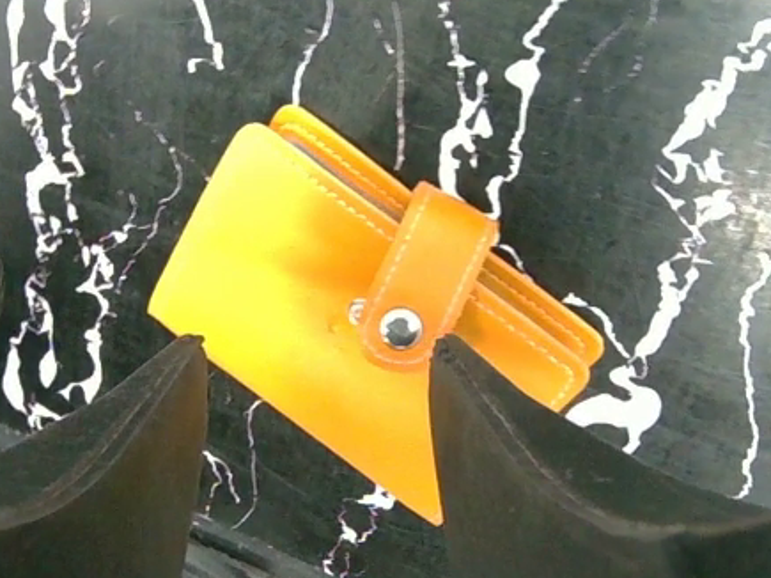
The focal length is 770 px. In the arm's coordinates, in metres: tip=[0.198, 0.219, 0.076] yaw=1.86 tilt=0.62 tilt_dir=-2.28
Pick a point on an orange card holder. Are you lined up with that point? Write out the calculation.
Orange card holder: pixel (332, 268)
Where the gripper would land if it went straight down: (374, 277)
Gap right in the picture: about -0.014 m
Gap up in the picture: about -0.003 m
Picture right, in the arm's axes = (cos(yaw), sin(yaw)) = (cos(1.86), sin(1.86)) = (-0.285, 0.958)
Picture up, in the arm's axes = (-sin(yaw), cos(yaw)) = (-0.958, -0.285)
Move = gap right * picture right + gap up * picture up = -0.014 * (-0.285, 0.958) + (-0.003) * (-0.958, -0.285) = (0.007, -0.013) m
Goal = tip + move = (0.198, 0.219) + (0.007, -0.013) = (0.205, 0.206) m
Length of the move = sqrt(0.007^2 + (-0.013)^2) = 0.015 m
Lined up (within 0.02 m)? 0.015 < 0.02, so yes
